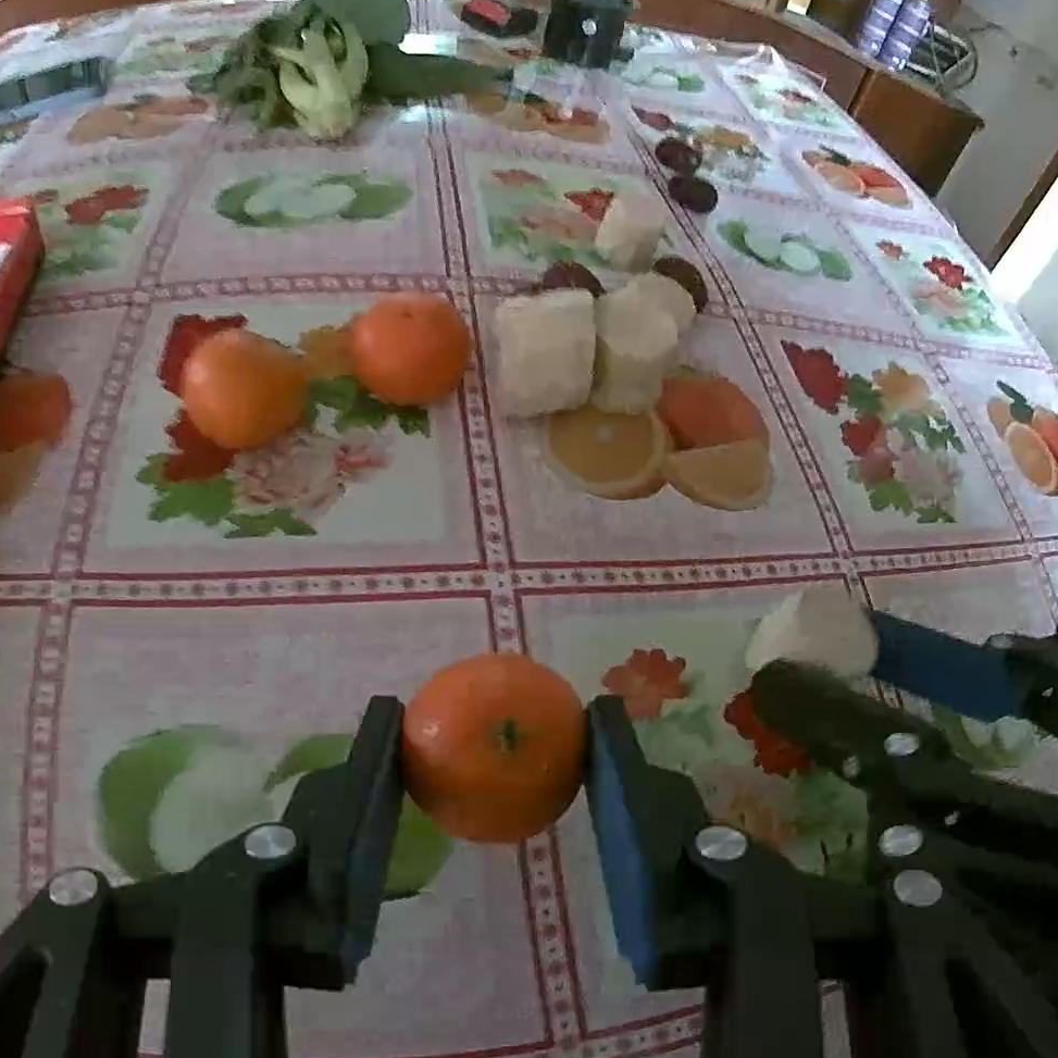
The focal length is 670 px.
Q: Guess how far the black pot at (589, 23) is from the lens.
Options: 802 mm | 261 mm | 379 mm | 551 mm
A: 379 mm
Q: Could you work out the distance between the orange tangerine at (494, 746) and the black pot at (589, 23)?
Options: 504 mm | 338 mm
A: 504 mm
Q: How wide should I open the fingers to get around the orange tangerine at (494, 746)?
Options: 180 mm | 30 mm | 54 mm | 99 mm
A: 30 mm
